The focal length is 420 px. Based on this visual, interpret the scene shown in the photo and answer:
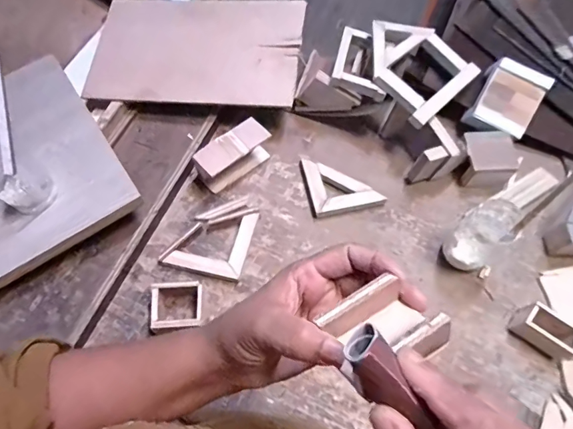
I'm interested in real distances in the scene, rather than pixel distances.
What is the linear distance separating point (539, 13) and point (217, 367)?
794mm

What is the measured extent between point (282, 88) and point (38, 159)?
0.373 metres

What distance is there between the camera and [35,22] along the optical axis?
747 mm

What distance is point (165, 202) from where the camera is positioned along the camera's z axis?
24.00 inches

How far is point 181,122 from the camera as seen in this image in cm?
66.8

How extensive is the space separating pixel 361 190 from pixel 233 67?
0.277 meters

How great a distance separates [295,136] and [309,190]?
0.106 metres

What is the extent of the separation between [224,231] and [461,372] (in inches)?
14.11

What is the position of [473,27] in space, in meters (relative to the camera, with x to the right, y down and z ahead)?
(0.307, -0.309, 0.714)

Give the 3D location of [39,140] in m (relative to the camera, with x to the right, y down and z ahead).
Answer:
(-0.368, -0.110, 0.602)

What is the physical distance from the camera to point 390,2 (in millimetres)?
764

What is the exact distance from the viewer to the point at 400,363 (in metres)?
0.192

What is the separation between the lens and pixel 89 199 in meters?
0.541

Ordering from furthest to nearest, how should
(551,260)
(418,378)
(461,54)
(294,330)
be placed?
(461,54) → (551,260) → (294,330) → (418,378)

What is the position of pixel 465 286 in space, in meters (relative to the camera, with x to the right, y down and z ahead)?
(0.246, 0.099, 0.589)

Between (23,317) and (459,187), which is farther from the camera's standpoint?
(459,187)

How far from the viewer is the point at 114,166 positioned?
56.6 centimetres

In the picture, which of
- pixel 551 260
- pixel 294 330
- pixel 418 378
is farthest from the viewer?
pixel 551 260

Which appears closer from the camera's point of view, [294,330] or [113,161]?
[294,330]

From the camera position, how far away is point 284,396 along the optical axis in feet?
1.694

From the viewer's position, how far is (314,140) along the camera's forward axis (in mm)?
684

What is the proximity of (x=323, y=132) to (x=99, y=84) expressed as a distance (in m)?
0.368

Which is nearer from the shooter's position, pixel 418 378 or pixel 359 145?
pixel 418 378
